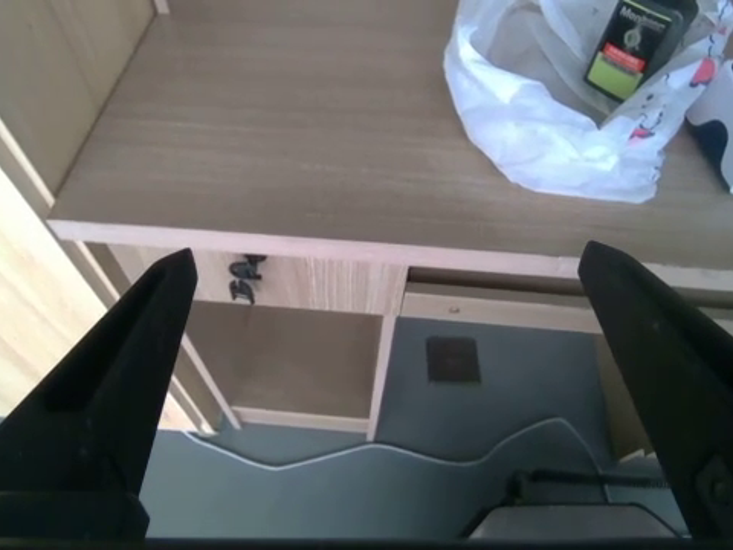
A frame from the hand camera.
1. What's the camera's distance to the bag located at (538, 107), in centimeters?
41.1 cm
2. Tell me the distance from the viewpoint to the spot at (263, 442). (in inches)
39.7 in
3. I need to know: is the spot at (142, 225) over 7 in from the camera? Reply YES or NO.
YES
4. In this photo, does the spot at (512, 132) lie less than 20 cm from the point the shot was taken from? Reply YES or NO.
NO
